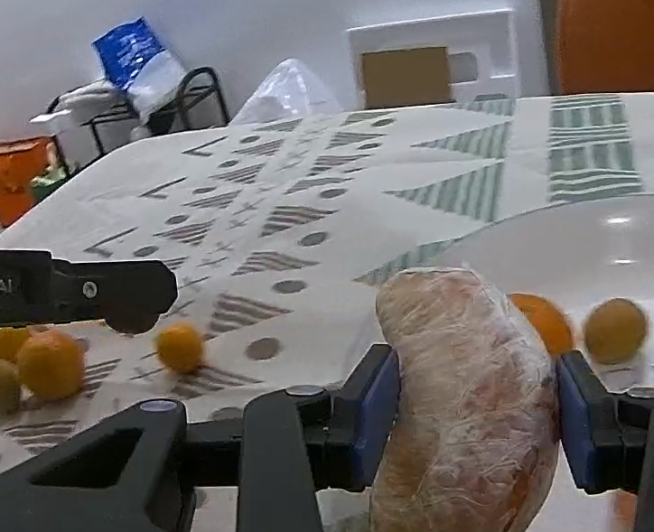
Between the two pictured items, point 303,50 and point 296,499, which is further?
point 303,50

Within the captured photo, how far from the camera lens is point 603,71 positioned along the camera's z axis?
625mm

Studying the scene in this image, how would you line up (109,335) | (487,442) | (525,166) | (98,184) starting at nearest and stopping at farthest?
(487,442)
(109,335)
(525,166)
(98,184)

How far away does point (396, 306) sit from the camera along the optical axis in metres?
0.14

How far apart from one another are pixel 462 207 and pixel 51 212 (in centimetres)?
38.1

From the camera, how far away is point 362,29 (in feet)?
5.71

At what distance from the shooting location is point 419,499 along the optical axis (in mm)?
110

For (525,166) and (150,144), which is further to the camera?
(150,144)

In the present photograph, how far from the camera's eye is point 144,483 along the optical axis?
7.6cm

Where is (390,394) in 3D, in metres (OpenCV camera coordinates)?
(0.011, 0.023, 0.119)

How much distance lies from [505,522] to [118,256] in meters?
0.39

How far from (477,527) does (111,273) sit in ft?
0.43

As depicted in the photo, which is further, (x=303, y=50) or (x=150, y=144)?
(x=303, y=50)

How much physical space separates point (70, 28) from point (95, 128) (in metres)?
0.36

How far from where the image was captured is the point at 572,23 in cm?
62.5

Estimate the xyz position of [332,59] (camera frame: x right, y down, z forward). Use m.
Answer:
(0.005, -0.582, 1.856)

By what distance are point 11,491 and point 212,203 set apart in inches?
16.83

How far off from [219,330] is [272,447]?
27.2cm

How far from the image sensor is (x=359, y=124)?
0.56 m

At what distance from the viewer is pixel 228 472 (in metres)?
0.09

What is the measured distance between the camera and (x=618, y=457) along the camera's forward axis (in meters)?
0.09

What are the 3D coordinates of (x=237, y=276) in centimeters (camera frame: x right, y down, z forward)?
(-5.2, 0.7, 38.4)

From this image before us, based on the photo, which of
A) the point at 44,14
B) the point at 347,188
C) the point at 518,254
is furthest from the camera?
the point at 44,14
